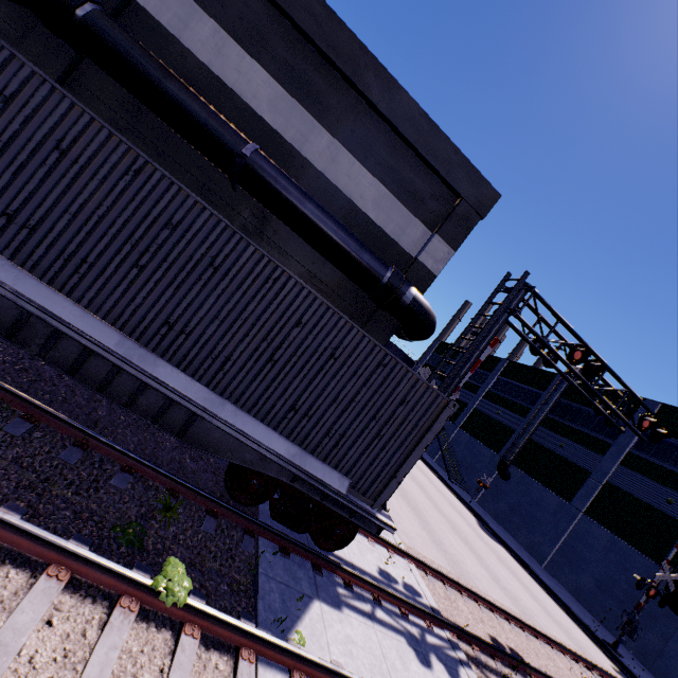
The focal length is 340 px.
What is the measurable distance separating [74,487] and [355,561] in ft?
19.1

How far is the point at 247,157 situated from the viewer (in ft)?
26.9

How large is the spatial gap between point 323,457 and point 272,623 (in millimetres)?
2472

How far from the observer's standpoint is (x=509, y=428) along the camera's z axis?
34625mm

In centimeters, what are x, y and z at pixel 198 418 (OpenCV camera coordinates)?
(-233, 133, 563)

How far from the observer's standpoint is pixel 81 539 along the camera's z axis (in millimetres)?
3910

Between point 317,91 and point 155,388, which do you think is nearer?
point 155,388

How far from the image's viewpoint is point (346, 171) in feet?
33.9

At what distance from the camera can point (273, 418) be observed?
6031 mm

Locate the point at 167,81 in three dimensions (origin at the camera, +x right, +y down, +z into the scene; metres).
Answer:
(-3.90, -5.88, 7.72)

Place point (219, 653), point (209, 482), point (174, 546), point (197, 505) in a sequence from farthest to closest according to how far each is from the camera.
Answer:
1. point (209, 482)
2. point (197, 505)
3. point (174, 546)
4. point (219, 653)

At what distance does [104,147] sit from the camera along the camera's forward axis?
4.91 metres

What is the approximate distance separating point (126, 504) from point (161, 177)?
487 centimetres

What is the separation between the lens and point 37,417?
5.02m

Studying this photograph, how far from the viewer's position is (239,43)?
363 inches

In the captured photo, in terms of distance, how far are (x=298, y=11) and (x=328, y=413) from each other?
35.2ft

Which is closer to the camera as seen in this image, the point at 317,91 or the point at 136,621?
the point at 136,621

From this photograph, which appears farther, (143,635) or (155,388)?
(155,388)

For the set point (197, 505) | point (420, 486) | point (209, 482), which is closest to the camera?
point (197, 505)

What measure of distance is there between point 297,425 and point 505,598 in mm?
13745

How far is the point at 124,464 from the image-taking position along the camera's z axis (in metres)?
5.41

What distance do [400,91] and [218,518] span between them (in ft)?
39.2

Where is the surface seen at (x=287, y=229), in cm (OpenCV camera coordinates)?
(-154, -329, 1016)
